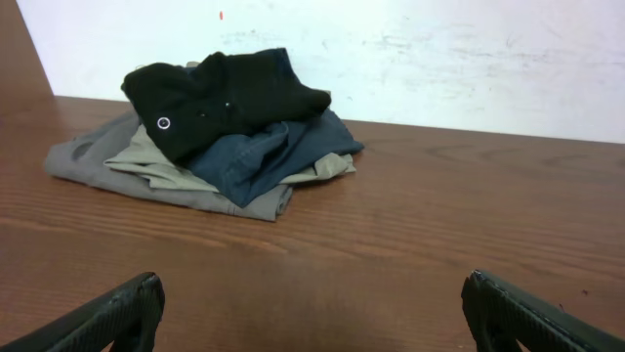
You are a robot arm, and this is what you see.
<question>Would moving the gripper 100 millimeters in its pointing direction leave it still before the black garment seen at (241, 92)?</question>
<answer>Yep</answer>
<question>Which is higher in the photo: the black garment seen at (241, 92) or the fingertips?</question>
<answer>The black garment seen at (241, 92) is higher in the photo.</answer>
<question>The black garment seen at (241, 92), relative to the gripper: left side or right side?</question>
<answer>Pretty sure it's left.</answer>
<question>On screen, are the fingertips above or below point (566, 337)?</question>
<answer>In the camera image, the fingertips are above point (566, 337).</answer>
